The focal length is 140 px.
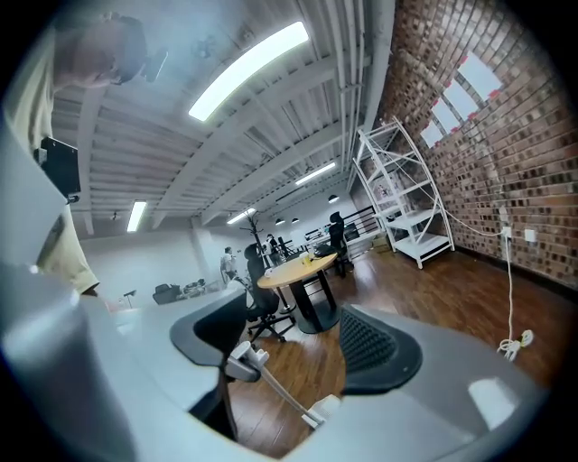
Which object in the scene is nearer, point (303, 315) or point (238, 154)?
point (303, 315)

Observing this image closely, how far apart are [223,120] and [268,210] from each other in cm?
379.0

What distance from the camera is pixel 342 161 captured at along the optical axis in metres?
3.783

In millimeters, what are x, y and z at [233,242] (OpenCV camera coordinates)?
(-2177, 647, 5059)

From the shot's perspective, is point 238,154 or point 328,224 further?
point 328,224

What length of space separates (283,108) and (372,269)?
302.0 centimetres

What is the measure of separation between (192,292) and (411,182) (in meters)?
4.805

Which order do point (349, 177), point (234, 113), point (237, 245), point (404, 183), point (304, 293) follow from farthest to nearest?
point (237, 245) → point (349, 177) → point (404, 183) → point (234, 113) → point (304, 293)

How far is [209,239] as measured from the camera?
427.3 centimetres

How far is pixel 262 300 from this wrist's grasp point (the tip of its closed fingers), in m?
1.481

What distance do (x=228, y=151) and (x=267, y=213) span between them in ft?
10.580

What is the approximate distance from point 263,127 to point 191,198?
2549 millimetres

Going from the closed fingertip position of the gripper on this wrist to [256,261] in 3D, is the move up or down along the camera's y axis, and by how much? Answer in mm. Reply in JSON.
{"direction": "down", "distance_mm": 338}

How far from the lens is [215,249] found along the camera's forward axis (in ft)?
14.219

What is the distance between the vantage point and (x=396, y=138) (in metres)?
1.526

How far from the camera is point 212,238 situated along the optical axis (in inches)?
173.92

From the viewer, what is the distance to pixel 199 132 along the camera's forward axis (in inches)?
61.33

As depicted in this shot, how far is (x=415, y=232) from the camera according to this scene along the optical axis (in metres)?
2.033

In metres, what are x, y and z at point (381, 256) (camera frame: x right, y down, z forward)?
(1.782, 0.604, 2.329)

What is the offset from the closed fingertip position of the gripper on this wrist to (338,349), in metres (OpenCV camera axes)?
(0.419, 1.000, 0.780)

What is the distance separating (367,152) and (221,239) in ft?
16.414

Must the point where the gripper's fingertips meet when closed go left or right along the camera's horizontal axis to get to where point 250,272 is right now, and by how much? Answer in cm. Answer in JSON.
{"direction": "left", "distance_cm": 40.9}

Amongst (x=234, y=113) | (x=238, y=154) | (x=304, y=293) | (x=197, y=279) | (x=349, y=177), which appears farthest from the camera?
(x=349, y=177)

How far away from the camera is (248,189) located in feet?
11.192

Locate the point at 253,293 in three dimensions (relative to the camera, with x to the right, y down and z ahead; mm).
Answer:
(-398, 748, 1382)

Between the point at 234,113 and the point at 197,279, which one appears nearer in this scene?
the point at 234,113

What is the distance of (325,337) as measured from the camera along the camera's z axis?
3.615 feet
